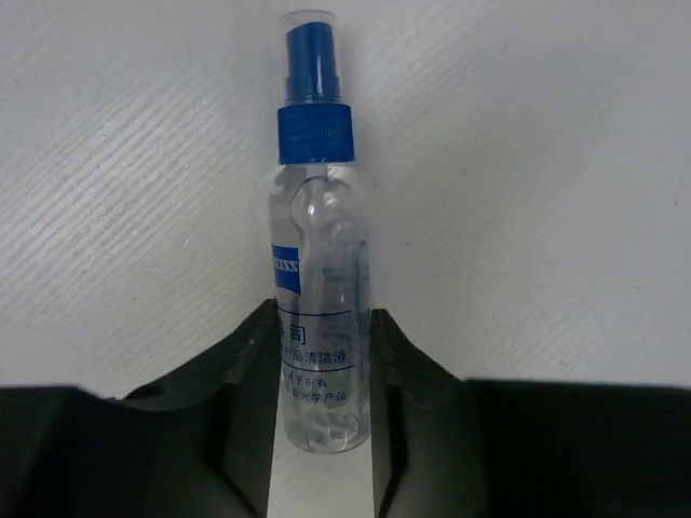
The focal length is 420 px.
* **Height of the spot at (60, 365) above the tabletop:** 0 centimetres
